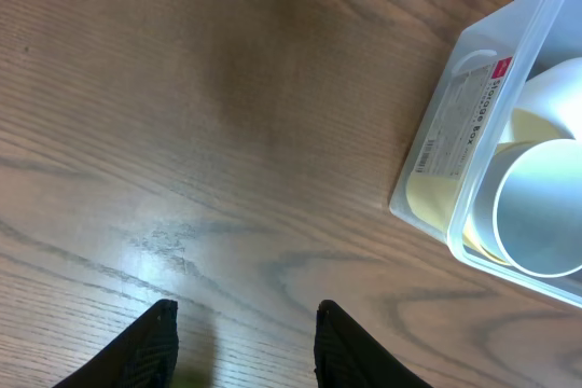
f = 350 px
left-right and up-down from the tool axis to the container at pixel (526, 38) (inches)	right 6.2, then up 2.6
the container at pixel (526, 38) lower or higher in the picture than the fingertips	higher
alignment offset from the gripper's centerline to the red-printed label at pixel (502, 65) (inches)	right 6.1, then up 2.0
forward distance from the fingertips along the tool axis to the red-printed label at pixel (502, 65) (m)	0.149
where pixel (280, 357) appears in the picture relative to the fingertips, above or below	below
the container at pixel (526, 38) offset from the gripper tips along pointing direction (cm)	14.1
